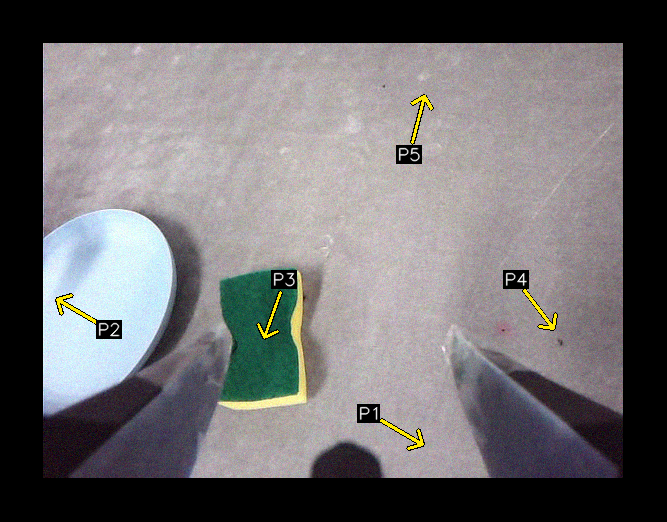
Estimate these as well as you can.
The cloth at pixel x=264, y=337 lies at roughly 30.3 centimetres from the camera.
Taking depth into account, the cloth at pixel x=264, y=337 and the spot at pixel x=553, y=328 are 20.7 centimetres apart.
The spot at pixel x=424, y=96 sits 40.9 centimetres from the camera.
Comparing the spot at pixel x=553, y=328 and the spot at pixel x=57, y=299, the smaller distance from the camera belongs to the spot at pixel x=553, y=328.
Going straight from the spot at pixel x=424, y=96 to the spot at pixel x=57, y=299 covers 41.8 centimetres.
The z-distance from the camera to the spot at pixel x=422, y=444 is 28.0 centimetres.
